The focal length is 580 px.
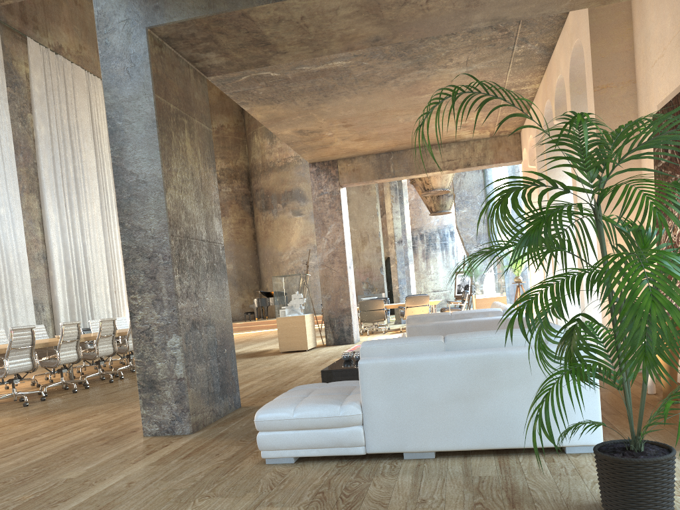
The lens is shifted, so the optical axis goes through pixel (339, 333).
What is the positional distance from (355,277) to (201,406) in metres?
14.5

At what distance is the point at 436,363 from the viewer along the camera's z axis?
11.2ft

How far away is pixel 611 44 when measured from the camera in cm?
553

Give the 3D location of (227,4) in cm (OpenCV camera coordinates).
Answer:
(-86, -252, 446)

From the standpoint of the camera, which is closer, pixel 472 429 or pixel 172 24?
pixel 472 429

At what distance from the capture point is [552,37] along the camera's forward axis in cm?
696

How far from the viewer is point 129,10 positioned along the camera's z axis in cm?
462

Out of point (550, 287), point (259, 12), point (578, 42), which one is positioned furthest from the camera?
point (578, 42)

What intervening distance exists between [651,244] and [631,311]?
692 mm

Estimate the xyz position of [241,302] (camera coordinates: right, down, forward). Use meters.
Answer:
(-4.68, -1.49, 27.68)

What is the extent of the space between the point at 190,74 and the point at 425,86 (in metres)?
4.05

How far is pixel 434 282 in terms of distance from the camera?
25.1 metres

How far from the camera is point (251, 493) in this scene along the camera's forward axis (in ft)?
10.4

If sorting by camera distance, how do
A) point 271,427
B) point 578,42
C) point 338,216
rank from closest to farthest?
point 271,427
point 578,42
point 338,216

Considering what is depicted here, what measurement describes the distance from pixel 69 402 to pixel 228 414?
9.84ft

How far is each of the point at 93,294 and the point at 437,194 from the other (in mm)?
10550

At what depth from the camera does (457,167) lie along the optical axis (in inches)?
457

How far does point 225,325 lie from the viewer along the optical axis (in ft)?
18.6

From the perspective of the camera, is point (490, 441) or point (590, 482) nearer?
point (590, 482)

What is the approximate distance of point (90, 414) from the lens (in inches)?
248

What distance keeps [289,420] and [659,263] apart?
2.27m

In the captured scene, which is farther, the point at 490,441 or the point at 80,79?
the point at 80,79

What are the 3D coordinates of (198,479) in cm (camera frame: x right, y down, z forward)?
(-85, 87, 350)
